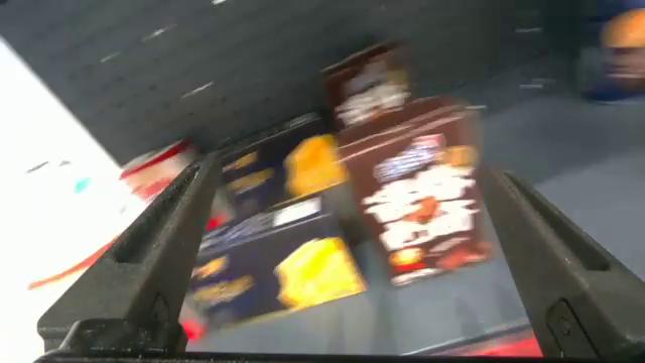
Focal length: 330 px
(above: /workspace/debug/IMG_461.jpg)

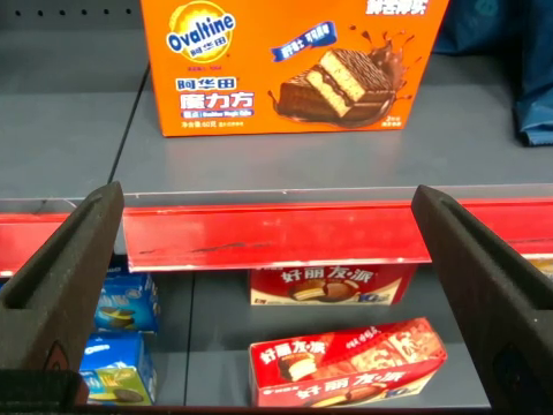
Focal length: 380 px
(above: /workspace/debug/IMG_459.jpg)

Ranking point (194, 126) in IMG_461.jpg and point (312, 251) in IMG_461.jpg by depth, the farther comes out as point (194, 126) in IMG_461.jpg.
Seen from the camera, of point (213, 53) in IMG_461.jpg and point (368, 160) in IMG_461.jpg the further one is point (213, 53) in IMG_461.jpg.
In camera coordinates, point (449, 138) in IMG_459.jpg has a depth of 29.5 cm.
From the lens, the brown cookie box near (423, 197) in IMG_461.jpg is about 23.6 cm away.
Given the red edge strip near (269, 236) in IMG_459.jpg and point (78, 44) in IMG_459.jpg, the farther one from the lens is point (78, 44) in IMG_459.jpg.
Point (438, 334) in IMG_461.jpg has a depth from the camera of 25.6 cm.
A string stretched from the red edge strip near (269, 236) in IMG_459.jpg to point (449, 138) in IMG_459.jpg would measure 16.2 cm.
